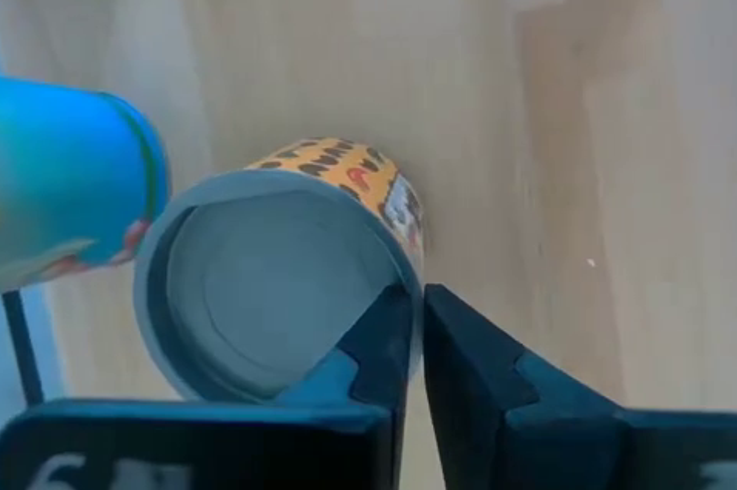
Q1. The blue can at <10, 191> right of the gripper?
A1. No.

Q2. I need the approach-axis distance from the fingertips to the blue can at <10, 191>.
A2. About 24mm.

